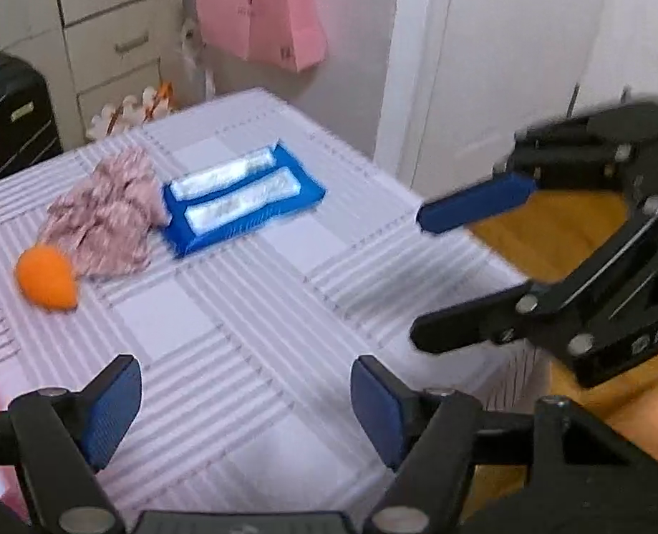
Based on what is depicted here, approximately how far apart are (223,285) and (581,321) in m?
0.269

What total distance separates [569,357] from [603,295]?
2.6 centimetres

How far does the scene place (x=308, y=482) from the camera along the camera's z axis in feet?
0.935

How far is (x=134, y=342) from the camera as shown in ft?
1.092

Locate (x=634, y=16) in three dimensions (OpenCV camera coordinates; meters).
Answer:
(0.974, -0.731, 1.314)

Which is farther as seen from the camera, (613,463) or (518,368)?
(518,368)

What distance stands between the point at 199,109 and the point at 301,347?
0.311m

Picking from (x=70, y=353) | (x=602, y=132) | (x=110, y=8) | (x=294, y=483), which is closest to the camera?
(x=602, y=132)

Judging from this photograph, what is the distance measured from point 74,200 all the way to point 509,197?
30.2 cm

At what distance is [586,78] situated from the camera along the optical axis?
5.074 feet

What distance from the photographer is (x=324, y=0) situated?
923mm

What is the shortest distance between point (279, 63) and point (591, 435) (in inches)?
39.61

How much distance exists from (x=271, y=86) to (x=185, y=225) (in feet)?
2.810

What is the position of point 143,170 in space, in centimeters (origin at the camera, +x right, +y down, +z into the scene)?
(-14.3, -7.5, 39.5)

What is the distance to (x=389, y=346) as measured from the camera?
0.357 meters

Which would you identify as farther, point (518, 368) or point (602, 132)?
point (518, 368)

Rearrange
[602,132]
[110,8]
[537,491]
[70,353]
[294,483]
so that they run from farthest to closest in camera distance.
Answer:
1. [110,8]
2. [70,353]
3. [294,483]
4. [602,132]
5. [537,491]

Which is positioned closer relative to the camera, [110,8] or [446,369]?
[446,369]

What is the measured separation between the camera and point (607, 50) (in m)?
1.442

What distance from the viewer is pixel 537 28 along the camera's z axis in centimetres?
116.8

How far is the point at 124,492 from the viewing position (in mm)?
263

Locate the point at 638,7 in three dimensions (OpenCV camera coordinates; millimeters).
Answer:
(980, -752, 1288)

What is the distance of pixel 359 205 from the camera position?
1.495 feet
